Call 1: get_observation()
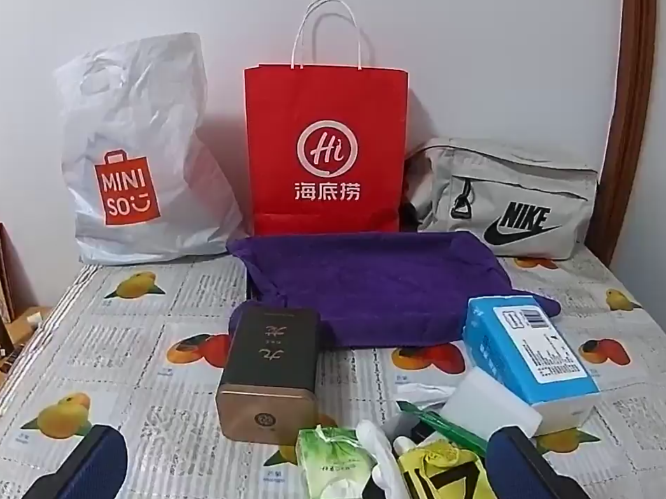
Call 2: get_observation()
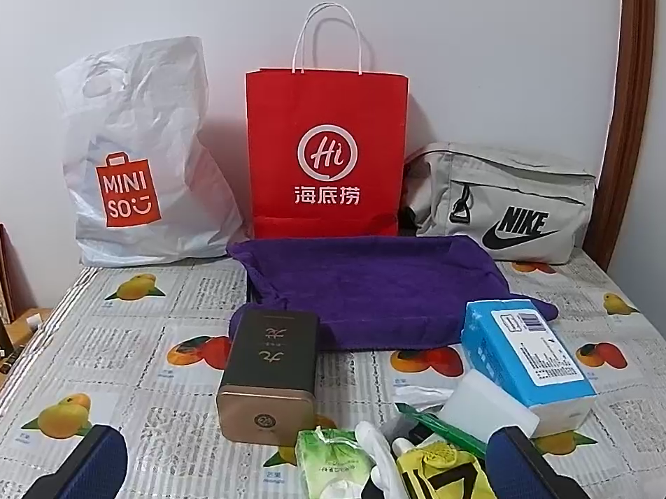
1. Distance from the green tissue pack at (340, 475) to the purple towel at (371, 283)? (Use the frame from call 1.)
about 31.5 centimeters
